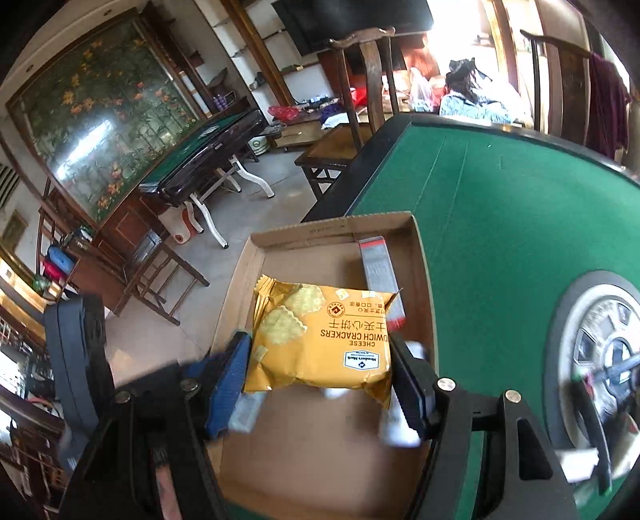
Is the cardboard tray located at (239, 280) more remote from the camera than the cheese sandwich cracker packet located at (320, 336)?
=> yes
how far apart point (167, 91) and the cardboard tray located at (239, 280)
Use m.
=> I'd say 3.170 metres.
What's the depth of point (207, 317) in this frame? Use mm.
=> I'd estimate 1437 millimetres.
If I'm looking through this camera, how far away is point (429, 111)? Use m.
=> 1.314 metres from the camera.
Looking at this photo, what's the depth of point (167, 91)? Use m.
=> That's 1.917 metres.
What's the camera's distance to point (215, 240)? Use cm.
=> It's 191.1 centimetres away.
